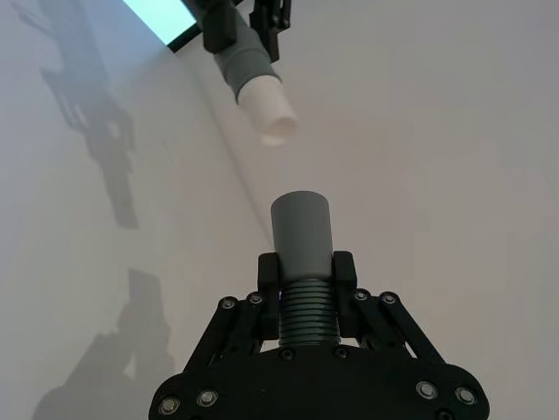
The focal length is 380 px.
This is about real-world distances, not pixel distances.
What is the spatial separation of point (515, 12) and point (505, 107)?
0.595ft

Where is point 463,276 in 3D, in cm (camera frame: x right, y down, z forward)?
(26.1, 9.4, 53.4)

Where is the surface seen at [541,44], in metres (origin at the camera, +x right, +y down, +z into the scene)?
(0.423, -0.268, 0.603)

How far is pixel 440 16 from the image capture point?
0.676 metres

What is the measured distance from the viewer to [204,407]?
10.7cm

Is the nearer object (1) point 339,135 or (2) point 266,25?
(2) point 266,25

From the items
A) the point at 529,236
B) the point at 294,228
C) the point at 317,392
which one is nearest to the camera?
the point at 317,392

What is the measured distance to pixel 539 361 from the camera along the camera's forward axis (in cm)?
47.4

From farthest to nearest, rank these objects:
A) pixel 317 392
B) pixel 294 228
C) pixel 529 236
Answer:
pixel 529 236, pixel 294 228, pixel 317 392

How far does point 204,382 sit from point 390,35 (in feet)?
2.388

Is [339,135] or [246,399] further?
[339,135]

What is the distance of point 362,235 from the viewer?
23.80 inches

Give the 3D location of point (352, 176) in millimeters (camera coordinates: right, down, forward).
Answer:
(122, -56, 641)

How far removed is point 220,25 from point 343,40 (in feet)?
1.971

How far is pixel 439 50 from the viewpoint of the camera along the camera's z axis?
658 millimetres

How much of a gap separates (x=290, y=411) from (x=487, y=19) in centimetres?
75.3

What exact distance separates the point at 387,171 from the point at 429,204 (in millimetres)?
88

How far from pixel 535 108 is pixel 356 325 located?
59.9 centimetres

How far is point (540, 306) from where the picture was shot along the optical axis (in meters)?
0.494

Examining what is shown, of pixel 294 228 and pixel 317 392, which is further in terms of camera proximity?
pixel 294 228

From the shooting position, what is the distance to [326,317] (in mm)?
153

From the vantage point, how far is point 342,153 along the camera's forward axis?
66.0 centimetres

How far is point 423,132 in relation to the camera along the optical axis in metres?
0.623
